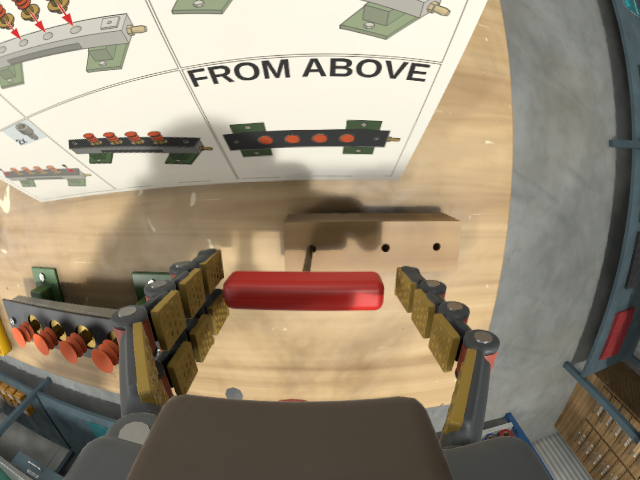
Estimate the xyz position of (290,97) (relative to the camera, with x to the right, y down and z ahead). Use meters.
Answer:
(-0.017, -0.080, 0.155)

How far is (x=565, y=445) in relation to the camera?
146.2 centimetres

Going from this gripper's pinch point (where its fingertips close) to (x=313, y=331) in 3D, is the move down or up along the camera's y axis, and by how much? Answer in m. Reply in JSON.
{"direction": "down", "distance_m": 0.067}

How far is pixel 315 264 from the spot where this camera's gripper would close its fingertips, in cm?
7.6

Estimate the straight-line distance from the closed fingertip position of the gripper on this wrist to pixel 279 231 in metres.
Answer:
0.119

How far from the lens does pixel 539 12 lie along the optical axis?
2.885ft

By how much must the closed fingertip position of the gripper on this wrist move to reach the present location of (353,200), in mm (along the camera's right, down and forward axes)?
(36, -65, 102)

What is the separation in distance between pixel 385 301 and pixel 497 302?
1270 mm

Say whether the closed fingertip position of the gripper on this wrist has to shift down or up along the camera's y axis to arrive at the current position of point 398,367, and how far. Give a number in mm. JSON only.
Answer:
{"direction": "down", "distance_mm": 119}

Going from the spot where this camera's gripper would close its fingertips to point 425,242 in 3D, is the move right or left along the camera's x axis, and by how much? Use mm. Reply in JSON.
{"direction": "right", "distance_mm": 93}

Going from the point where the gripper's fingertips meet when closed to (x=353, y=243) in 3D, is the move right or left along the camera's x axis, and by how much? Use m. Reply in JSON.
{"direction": "right", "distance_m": 0.032}

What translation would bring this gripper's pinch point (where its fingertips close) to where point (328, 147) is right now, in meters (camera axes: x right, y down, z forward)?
(0.012, -0.095, 0.042)

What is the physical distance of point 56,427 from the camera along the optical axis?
4.411ft

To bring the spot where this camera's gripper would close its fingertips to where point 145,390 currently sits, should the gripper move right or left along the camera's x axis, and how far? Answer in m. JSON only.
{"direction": "left", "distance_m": 0.037}

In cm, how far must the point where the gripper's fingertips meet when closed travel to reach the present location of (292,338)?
16.0

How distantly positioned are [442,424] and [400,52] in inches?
76.59

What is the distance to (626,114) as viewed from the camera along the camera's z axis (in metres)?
0.985

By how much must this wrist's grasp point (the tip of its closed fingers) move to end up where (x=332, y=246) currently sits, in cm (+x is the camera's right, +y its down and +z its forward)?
(1.6, -2.4, 7.1)

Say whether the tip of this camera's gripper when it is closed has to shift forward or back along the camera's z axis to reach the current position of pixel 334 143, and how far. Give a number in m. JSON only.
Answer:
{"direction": "forward", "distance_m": 0.036}

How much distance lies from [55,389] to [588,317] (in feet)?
12.527
